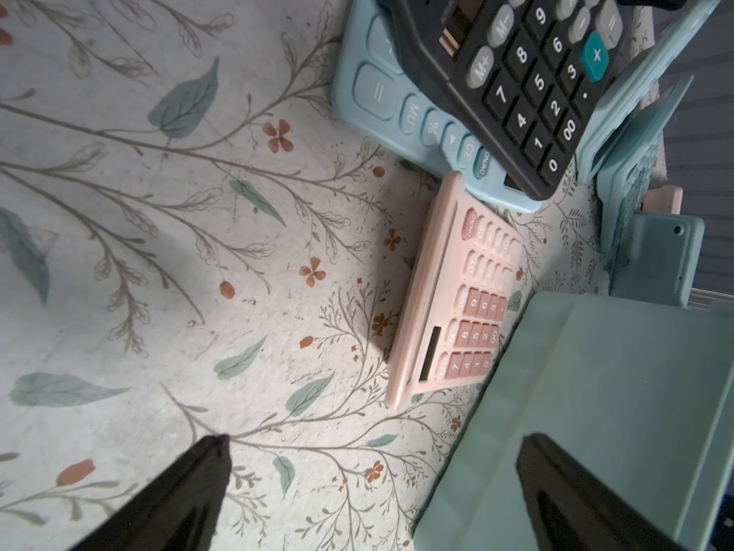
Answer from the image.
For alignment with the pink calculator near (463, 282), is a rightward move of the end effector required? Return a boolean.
true
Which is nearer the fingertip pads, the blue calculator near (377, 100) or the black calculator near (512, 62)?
The answer is the blue calculator.
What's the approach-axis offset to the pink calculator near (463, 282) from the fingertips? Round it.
About 10cm, forward only.
